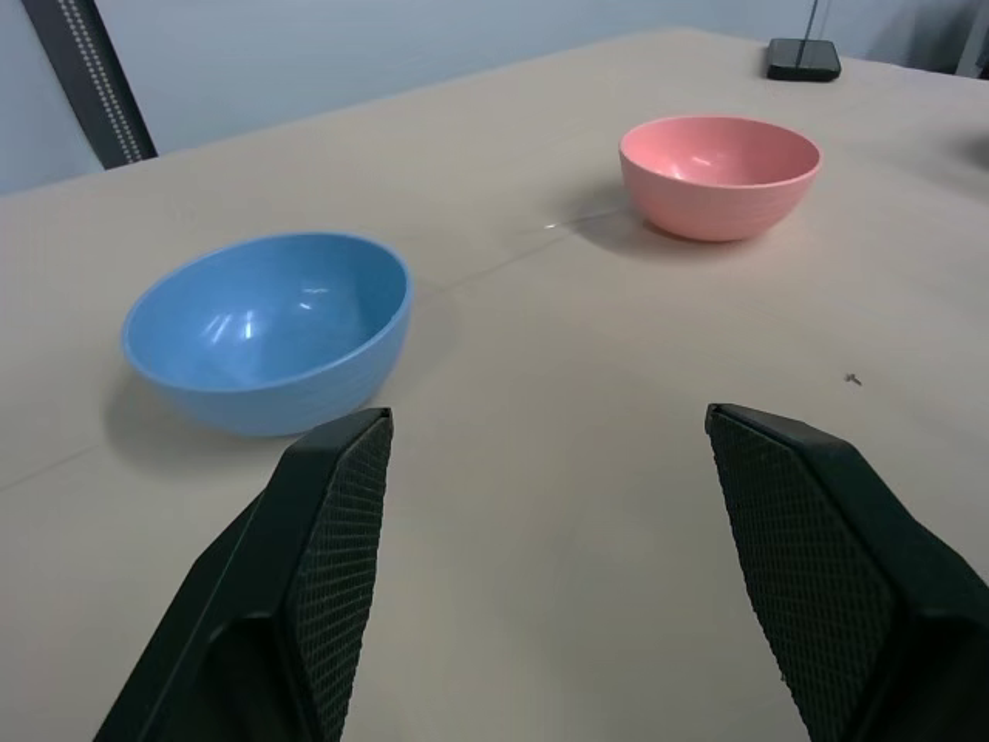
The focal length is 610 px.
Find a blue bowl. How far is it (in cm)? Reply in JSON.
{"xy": [266, 330], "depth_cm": 33.6}
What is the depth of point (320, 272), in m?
0.343
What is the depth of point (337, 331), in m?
0.336
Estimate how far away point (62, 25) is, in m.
0.705
